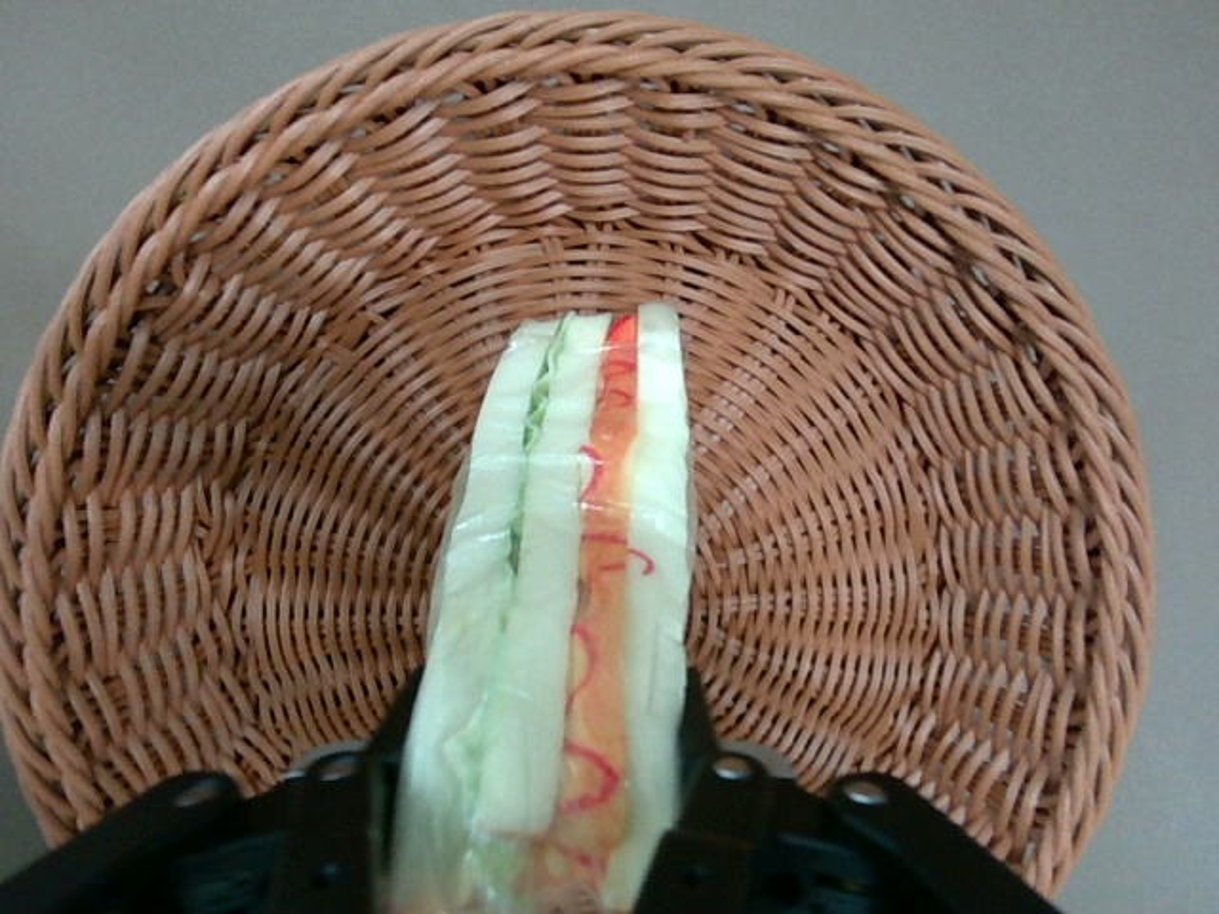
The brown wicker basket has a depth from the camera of 218 mm.
